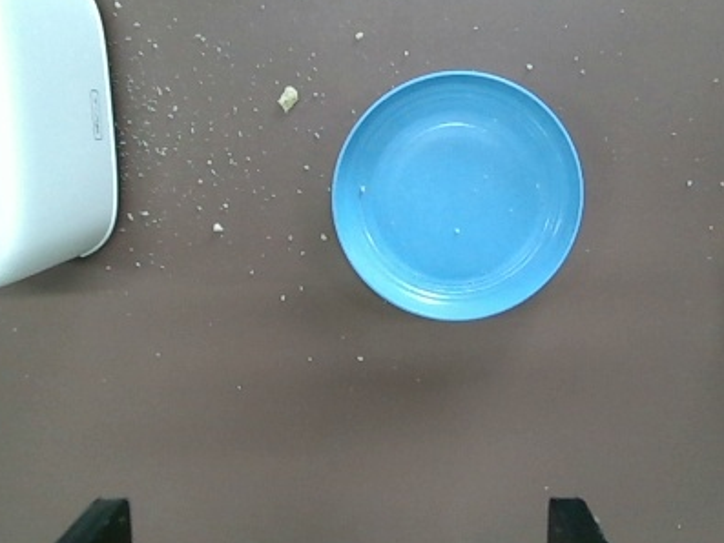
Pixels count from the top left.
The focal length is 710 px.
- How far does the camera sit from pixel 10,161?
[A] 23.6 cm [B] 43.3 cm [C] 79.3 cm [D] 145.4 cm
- B
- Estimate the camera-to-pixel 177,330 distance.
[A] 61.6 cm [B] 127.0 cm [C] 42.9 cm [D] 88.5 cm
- A
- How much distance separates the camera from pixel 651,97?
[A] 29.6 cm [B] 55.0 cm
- B
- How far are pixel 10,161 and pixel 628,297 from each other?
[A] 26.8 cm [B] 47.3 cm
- B
